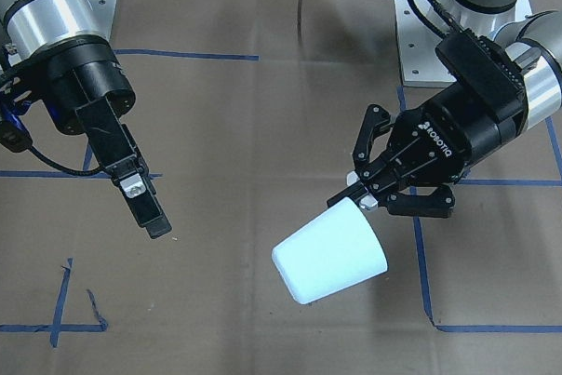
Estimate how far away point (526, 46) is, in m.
0.58
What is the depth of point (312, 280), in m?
0.56
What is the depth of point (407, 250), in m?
0.93
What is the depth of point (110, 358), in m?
0.83
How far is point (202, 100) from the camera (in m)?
1.04
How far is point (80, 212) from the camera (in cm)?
93.3
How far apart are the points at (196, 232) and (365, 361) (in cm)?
29.7
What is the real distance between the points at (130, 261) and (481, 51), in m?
0.57
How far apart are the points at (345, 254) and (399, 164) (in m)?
0.10
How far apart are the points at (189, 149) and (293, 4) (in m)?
0.35
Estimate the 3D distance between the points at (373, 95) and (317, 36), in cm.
15.6
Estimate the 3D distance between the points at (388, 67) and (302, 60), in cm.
14.5
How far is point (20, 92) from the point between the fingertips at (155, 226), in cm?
16.7
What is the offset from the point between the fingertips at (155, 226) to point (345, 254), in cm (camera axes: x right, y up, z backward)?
16.7, -2.4, 2.0
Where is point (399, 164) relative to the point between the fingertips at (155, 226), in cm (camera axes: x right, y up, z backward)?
21.8, 5.7, -1.3
